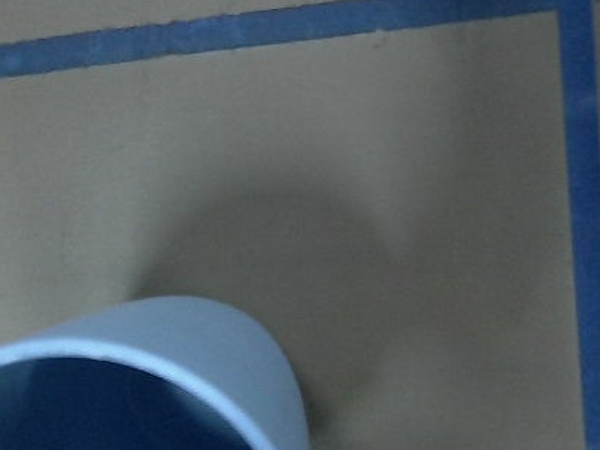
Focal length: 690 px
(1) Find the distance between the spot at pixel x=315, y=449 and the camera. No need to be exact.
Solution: 21 cm.
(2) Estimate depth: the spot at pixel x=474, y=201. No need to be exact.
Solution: 20 cm.
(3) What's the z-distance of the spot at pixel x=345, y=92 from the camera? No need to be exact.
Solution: 20 cm.
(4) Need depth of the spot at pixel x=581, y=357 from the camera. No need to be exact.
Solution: 20 cm.
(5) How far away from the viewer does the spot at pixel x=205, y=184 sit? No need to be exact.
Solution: 21 cm.
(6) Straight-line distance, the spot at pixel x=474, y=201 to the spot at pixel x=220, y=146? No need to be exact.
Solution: 8 cm.
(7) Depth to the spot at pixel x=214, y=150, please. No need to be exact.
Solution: 21 cm.
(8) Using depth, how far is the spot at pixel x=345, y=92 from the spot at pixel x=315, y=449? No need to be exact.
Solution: 11 cm.
